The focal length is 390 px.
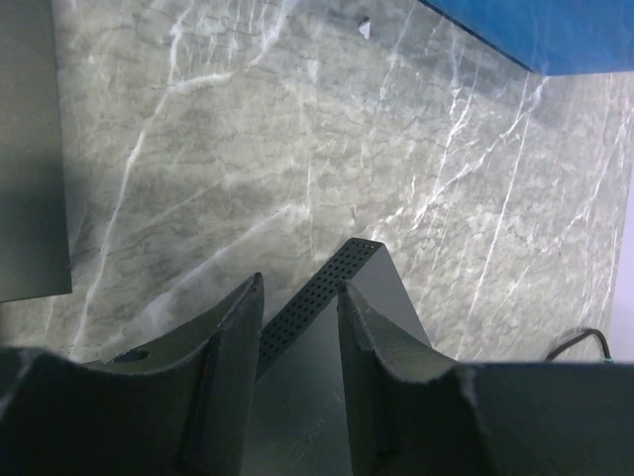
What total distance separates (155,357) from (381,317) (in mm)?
57

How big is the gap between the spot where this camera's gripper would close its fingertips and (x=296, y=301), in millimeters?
57

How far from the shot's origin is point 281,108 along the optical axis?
192 mm

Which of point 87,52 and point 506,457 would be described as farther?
point 87,52

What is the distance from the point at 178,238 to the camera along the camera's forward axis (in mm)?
167

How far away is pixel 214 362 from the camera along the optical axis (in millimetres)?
80

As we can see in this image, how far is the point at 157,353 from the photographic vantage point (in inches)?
3.02

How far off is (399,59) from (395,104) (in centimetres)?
2.8

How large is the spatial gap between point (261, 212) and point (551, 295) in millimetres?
399

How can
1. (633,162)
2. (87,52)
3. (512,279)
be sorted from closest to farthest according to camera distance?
(87,52) < (512,279) < (633,162)

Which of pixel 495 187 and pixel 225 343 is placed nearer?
pixel 225 343

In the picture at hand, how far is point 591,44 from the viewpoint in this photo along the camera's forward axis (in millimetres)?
263

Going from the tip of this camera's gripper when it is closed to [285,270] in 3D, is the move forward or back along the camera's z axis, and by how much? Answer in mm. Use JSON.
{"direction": "forward", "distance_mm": 56}

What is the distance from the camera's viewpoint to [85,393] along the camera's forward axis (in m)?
0.042

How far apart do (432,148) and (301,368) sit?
0.575ft

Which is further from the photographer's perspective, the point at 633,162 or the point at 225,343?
the point at 633,162

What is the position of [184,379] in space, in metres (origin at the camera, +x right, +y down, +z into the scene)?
(-0.021, 0.023, 0.063)

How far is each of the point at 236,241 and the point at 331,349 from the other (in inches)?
2.88

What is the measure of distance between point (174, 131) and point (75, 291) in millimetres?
74

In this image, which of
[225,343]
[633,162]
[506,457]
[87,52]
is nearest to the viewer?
[506,457]

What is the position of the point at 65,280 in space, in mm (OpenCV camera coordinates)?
(-79, 12, 121)

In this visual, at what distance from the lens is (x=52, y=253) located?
0.118 meters

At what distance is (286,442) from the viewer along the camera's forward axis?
187 millimetres

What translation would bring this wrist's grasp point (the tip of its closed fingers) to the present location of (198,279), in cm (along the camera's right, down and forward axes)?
(-4.7, 0.0, 2.6)

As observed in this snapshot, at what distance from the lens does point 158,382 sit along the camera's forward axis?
0.053 m

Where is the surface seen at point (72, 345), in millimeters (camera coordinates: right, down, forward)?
(-93, 40, 147)

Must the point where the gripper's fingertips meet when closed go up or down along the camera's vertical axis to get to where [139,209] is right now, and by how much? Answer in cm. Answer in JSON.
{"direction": "up", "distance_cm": 3.0}
